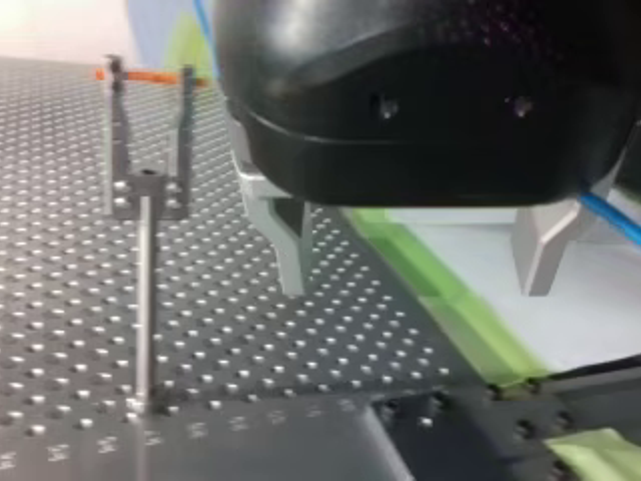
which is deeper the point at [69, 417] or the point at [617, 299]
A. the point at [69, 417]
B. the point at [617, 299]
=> B
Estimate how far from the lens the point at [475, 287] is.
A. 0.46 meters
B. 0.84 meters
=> A
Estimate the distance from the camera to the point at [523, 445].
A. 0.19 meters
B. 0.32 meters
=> B
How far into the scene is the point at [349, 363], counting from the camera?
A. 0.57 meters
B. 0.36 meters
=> B
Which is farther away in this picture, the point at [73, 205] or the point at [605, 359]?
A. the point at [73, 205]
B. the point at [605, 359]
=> A
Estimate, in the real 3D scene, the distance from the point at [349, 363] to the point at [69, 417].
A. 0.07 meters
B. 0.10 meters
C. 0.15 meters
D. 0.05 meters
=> C
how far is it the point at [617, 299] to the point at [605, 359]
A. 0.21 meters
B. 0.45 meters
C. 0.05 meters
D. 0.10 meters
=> D
